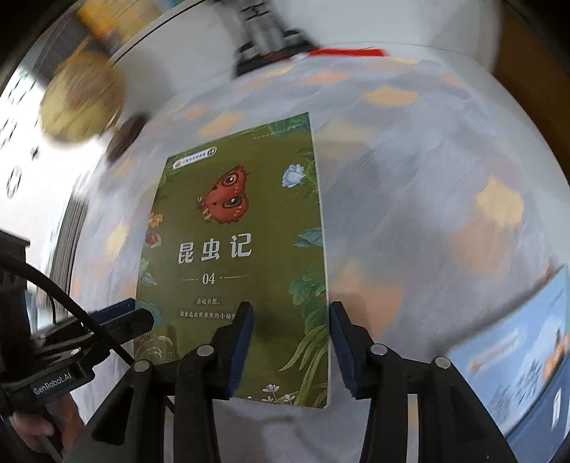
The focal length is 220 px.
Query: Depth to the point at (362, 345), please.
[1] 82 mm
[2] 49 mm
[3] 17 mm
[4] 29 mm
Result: 1
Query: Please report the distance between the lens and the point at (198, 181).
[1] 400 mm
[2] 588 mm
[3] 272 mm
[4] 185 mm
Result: 4
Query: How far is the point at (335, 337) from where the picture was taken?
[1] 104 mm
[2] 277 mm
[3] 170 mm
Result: 1
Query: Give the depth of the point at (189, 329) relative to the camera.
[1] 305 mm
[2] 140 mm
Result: 2
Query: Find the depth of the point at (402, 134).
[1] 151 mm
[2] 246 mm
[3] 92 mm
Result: 1
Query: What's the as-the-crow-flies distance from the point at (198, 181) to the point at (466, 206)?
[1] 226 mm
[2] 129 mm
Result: 1
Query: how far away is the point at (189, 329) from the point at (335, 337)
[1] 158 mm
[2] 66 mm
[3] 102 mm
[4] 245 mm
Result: 3
